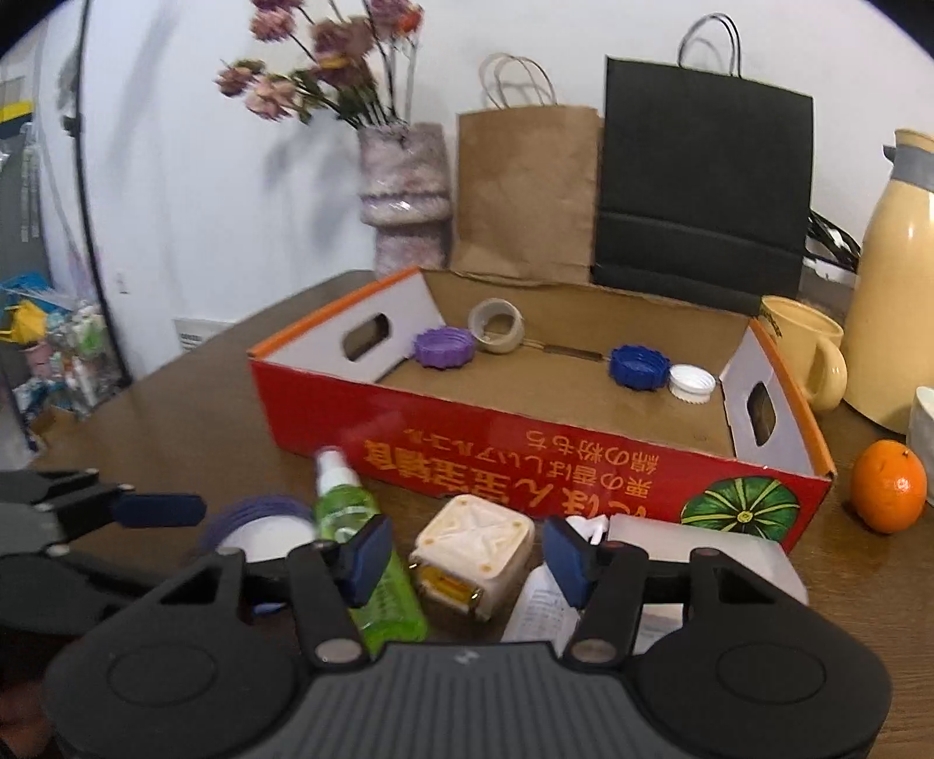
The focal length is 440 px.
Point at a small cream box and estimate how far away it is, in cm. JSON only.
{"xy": [471, 552], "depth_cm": 17.6}
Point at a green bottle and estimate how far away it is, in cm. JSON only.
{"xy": [394, 615], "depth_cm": 15.4}
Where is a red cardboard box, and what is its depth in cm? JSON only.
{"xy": [533, 431], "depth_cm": 19.1}
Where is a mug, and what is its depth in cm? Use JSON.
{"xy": [805, 336], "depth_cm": 30.0}
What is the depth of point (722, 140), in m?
0.340
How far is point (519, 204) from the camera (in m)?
0.518
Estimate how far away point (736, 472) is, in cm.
16.0
